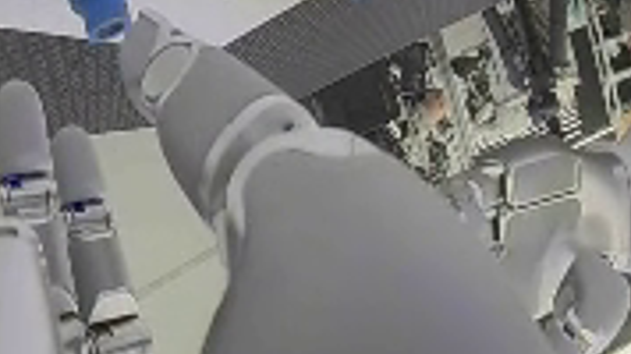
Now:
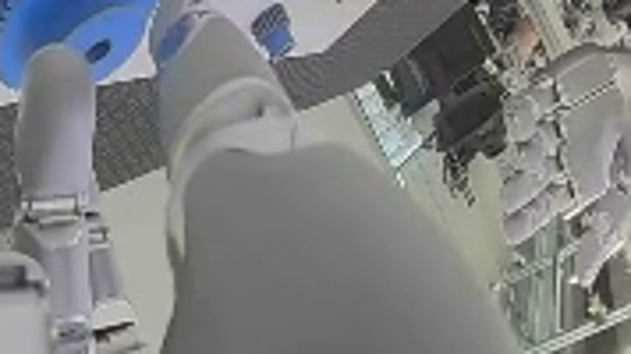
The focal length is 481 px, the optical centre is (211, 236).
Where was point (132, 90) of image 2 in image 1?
out of view
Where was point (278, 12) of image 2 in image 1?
out of view
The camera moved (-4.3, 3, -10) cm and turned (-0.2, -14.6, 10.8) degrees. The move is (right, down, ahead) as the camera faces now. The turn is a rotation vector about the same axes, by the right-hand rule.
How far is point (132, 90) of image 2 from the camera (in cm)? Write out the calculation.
Same point in image 1: out of view, so can't triangulate
Estimated depth: about 26.6 cm
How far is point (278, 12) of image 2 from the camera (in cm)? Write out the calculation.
Same point in image 1: out of view, so can't triangulate
Estimated depth: about 25.2 cm
